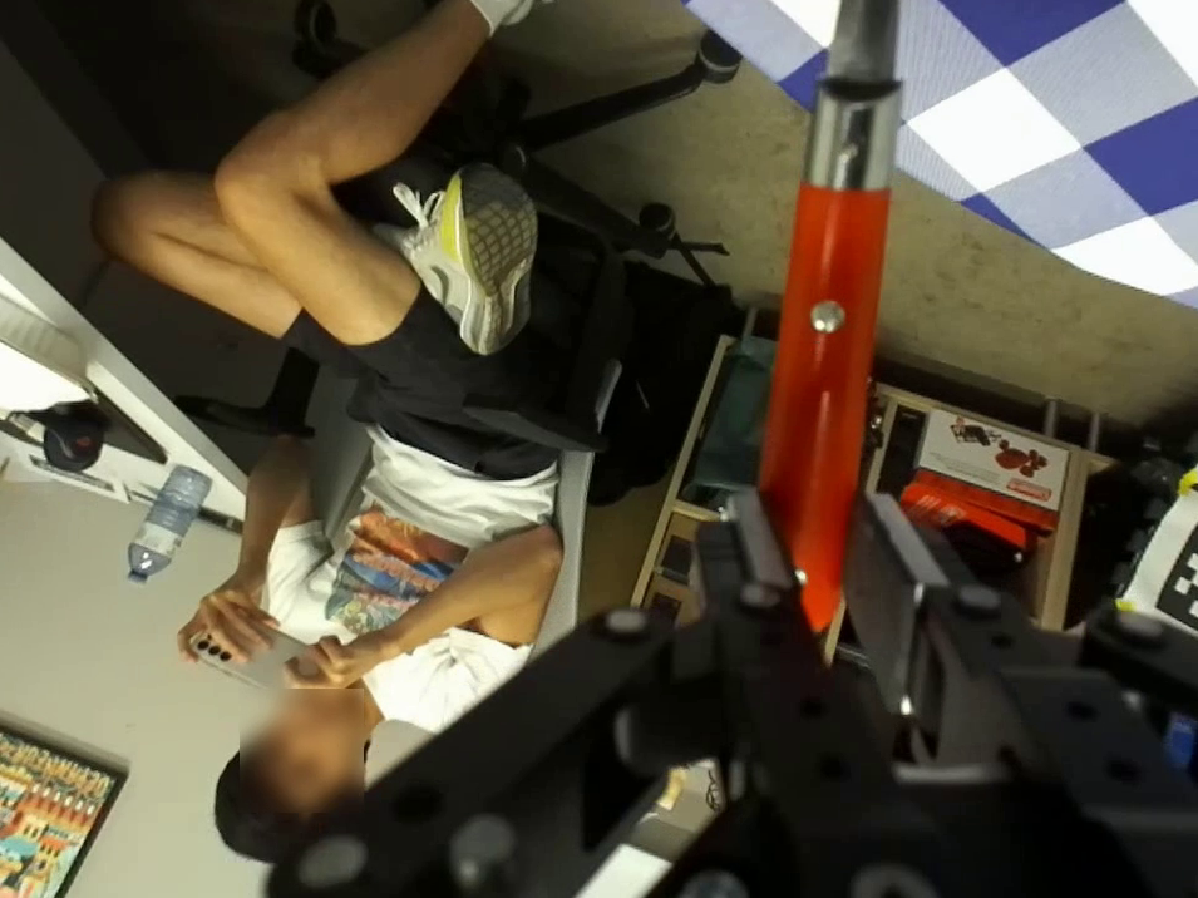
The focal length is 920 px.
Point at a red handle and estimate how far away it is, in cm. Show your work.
Position in the image: (837, 246)
Edges: (771, 400), (865, 412)
Apparent size = √((865 - 771)² + (412 - 400)²) = 95 px
Physical size ≈ 1.6 cm
Depth = focal length · physical size / apparent size = 920 · 1.6 / 95 = 15.5 cm
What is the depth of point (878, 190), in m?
0.144
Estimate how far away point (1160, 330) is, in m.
1.589
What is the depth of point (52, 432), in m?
1.400
